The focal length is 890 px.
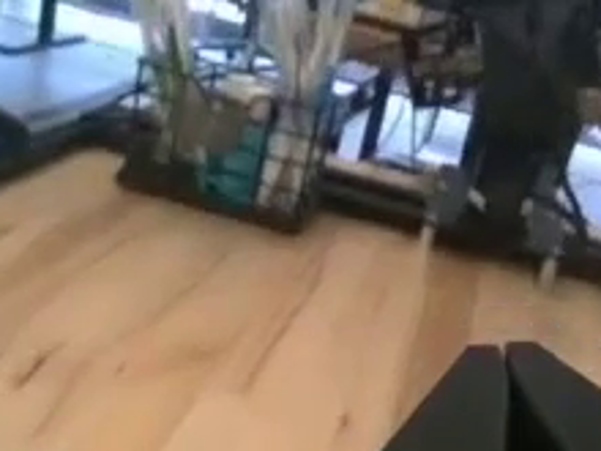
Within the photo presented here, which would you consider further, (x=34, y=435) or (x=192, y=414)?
(x=192, y=414)

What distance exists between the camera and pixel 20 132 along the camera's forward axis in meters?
0.70

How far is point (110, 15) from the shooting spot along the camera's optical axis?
15.722 ft

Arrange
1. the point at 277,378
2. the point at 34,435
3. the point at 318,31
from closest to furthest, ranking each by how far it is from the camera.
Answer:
the point at 34,435 < the point at 277,378 < the point at 318,31

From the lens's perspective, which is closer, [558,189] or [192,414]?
[192,414]

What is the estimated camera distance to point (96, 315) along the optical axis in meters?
0.52

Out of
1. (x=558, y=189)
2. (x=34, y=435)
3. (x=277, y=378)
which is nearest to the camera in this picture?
(x=34, y=435)

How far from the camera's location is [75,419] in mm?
425

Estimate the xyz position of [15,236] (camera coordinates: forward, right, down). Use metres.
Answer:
(0.604, -0.181, 0.007)

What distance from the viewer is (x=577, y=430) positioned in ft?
0.25

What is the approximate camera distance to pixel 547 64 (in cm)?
56.8

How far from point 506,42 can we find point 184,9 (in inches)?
9.34

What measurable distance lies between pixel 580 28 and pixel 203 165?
0.31 m

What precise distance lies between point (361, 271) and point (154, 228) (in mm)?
154

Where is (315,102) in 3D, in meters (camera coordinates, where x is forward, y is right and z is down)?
(0.693, 0.014, -0.096)

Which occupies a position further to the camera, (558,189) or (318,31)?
(558,189)

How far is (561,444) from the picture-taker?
76 mm

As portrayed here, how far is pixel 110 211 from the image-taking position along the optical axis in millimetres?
676

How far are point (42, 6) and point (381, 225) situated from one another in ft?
14.52

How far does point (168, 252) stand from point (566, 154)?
1.075ft

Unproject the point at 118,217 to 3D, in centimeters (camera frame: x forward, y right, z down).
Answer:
(66.8, -12.9, -0.6)

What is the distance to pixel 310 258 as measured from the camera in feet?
2.18

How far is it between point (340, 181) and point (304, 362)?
0.32m
